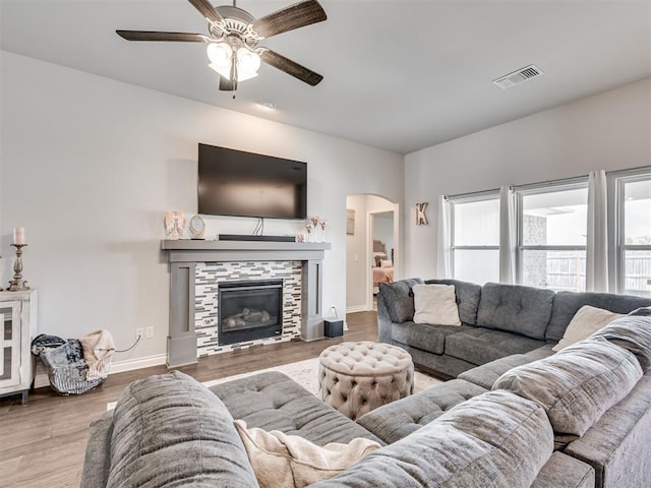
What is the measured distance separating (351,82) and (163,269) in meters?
2.86

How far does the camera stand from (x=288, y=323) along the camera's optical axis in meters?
4.41

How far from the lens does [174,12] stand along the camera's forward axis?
7.53ft

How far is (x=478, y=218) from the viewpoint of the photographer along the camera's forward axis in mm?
4781

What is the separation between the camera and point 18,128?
9.30 ft

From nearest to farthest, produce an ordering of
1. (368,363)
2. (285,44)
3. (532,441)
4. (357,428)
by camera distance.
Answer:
(532,441) → (357,428) → (368,363) → (285,44)

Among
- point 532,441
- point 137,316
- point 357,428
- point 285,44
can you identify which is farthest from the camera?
point 137,316

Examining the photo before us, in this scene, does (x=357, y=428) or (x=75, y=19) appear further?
(x=75, y=19)

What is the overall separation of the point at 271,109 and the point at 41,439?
146 inches

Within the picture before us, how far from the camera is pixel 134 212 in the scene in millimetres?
3334

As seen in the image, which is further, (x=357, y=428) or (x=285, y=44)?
(x=285, y=44)

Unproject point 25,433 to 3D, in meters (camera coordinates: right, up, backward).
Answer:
(-2.08, -1.32, -2.18)

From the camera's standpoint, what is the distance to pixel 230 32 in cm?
183

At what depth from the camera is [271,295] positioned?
429cm

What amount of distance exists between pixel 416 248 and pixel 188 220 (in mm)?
3772

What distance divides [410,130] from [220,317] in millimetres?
3707

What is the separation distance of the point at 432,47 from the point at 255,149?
2404 millimetres

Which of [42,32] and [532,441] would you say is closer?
[532,441]

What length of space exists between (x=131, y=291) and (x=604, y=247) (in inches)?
199

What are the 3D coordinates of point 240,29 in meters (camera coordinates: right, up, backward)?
(-0.49, 1.24, -1.82)

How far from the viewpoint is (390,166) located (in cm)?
562

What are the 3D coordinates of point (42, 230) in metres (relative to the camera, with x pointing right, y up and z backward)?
(-2.63, 0.13, -2.90)

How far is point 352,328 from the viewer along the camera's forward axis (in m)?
5.06
